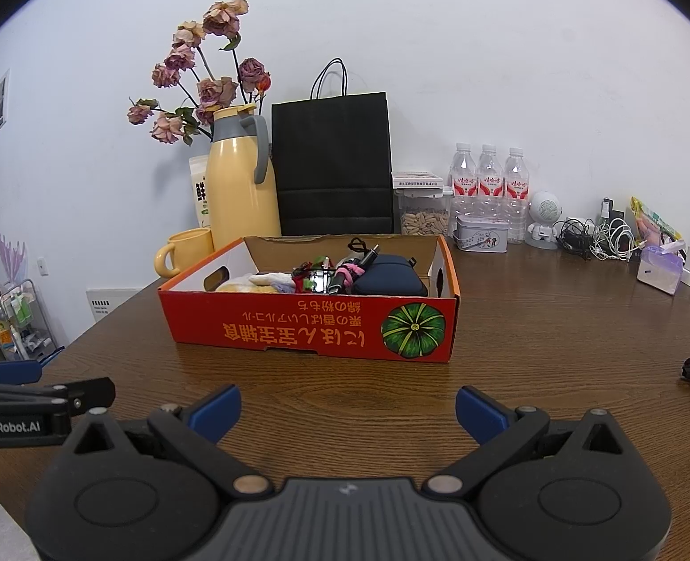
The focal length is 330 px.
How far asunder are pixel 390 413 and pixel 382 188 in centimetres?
50.5

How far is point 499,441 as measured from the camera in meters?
0.07

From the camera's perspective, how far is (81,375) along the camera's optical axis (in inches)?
12.01

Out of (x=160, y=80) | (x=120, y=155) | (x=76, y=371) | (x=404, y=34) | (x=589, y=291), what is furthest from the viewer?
(x=120, y=155)

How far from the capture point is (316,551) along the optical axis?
0.04m

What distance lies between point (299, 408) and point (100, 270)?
3.969ft

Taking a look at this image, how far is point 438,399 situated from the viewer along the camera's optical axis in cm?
26.1

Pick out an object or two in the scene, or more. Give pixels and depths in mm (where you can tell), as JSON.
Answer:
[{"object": "pink-wrapped cable", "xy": [348, 271]}, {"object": "tissue pack", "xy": [659, 269]}, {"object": "black paper bag", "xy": [333, 162], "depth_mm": 665}, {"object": "red cardboard box", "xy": [305, 321], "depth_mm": 316}, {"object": "seed jar", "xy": [422, 211], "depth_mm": 653}, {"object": "navy pouch", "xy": [388, 278], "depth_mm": 320}]

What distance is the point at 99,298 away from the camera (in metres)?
1.08

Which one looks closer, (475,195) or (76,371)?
(76,371)

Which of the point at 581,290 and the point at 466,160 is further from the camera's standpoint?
the point at 466,160

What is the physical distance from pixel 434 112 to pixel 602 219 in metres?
0.50

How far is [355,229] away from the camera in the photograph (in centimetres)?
69.8

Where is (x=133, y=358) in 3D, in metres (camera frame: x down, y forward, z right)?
(0.091, 0.341, -0.263)

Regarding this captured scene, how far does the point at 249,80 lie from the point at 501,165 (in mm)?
583

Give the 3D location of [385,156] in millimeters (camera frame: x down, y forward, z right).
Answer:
(-250, 630, 81)

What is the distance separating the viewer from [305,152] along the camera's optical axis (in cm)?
67.1

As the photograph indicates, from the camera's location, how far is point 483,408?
0.333 ft
